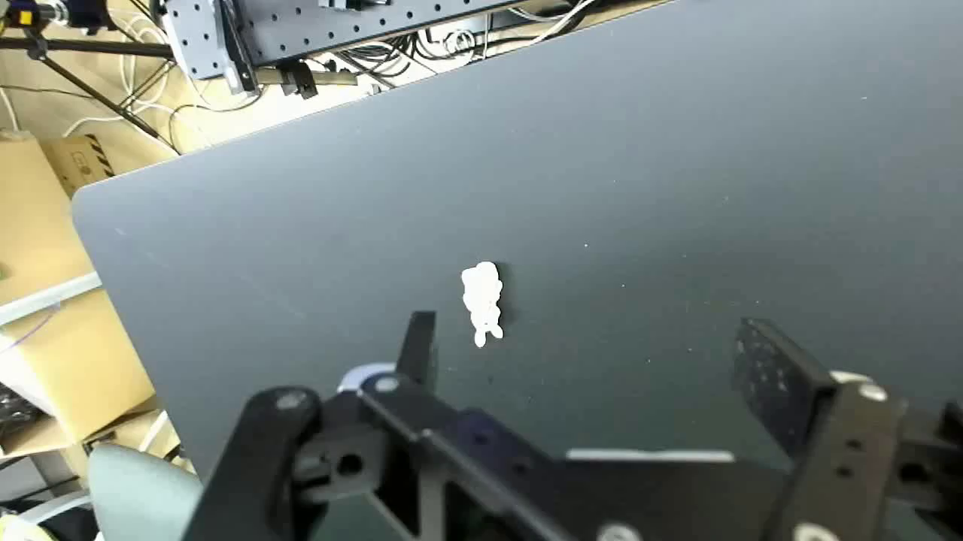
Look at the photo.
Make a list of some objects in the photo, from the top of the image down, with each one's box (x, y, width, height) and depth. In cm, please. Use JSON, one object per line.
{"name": "black tripod", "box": [0, 30, 176, 109], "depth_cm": 114.0}
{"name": "cardboard box", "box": [41, 134, 73, 64], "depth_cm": 165.8}
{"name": "cardboard box", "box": [0, 141, 153, 317], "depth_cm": 156.6}
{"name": "small white figurine", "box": [461, 261, 42, 87], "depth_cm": 62.7}
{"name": "cardboard box", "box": [59, 410, 137, 69], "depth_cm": 187.4}
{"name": "grey chair", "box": [88, 444, 114, 97], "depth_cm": 145.1}

